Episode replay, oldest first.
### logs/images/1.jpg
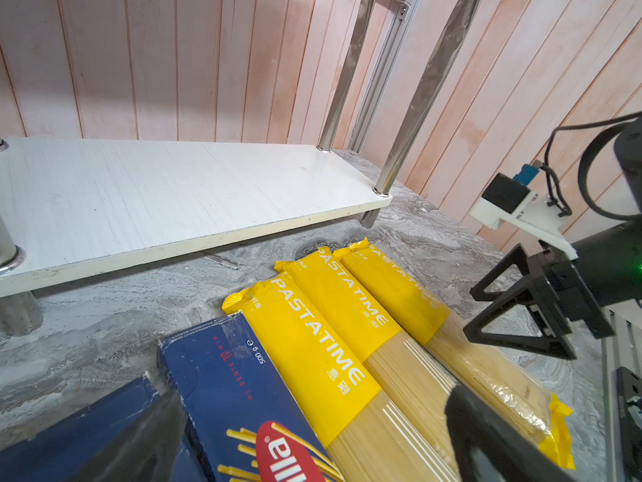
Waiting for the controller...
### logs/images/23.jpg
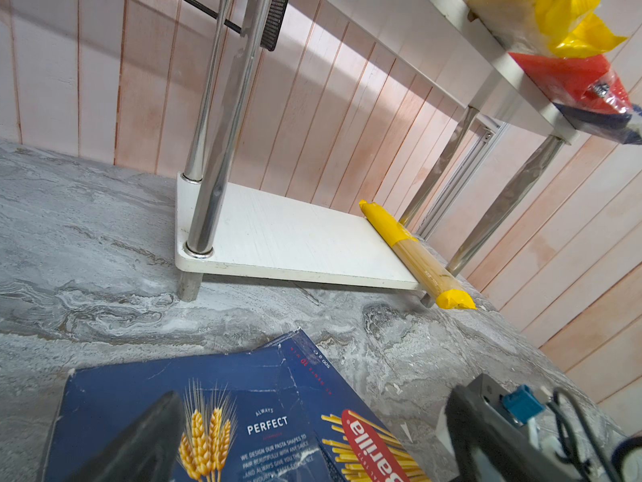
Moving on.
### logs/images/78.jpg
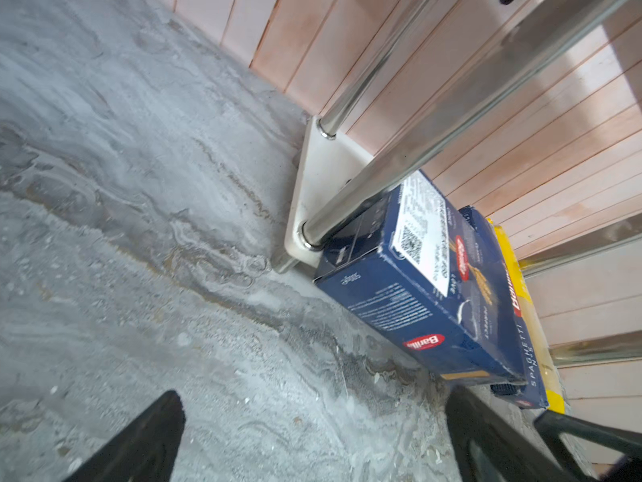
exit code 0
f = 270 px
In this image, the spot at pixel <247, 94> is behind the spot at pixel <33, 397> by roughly 0.225 m.
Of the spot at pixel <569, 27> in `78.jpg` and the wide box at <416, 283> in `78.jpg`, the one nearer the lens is the spot at pixel <569, 27> in `78.jpg`.
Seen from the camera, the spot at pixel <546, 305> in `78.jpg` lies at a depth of 0.739 m.
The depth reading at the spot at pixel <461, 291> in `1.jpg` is 0.438 m.
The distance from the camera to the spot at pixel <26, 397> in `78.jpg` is 0.148 m.
